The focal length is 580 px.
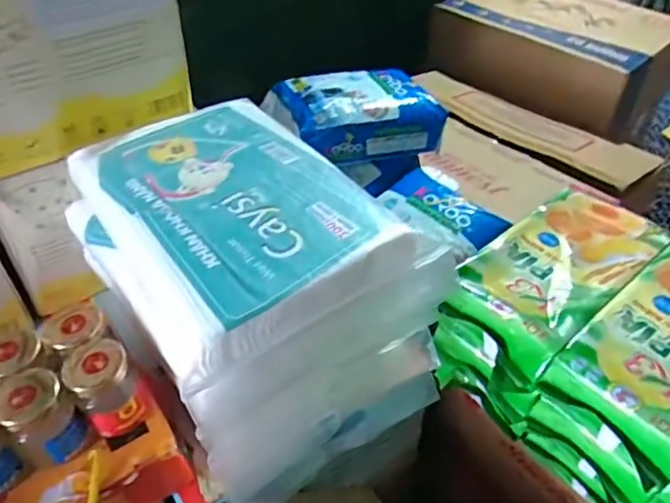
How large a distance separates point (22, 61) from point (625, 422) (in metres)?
0.572

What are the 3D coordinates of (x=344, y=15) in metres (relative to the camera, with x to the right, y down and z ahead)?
(0.020, -0.512, 1.246)

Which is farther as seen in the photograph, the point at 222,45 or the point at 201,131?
the point at 222,45

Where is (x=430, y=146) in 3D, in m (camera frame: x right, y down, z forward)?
(0.137, -0.149, 0.820)

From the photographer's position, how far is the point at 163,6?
55.3 centimetres

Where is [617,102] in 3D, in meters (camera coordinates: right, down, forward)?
(0.493, -0.260, 1.003)

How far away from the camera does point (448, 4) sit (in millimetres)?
1165

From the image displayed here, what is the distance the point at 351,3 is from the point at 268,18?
0.183 metres

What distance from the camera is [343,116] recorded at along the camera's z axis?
0.779m

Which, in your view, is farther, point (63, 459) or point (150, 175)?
point (150, 175)

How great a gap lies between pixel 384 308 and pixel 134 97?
341 mm

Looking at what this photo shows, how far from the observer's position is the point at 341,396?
1.654 feet

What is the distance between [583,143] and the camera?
0.964m

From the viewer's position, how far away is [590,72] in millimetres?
1006

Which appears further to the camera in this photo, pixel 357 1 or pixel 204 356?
pixel 357 1

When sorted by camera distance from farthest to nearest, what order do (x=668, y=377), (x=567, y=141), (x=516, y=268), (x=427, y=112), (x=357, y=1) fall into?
(x=357, y=1) > (x=567, y=141) > (x=427, y=112) > (x=516, y=268) > (x=668, y=377)

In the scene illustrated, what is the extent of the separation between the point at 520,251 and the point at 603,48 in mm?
667

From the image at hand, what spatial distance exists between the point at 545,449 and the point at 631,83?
2.431 ft

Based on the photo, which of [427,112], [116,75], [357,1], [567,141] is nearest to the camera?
[116,75]

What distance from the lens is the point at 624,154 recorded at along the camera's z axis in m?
0.936

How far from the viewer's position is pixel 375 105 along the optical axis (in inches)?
31.12

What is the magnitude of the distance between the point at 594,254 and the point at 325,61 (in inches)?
36.31

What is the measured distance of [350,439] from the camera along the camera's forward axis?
549mm
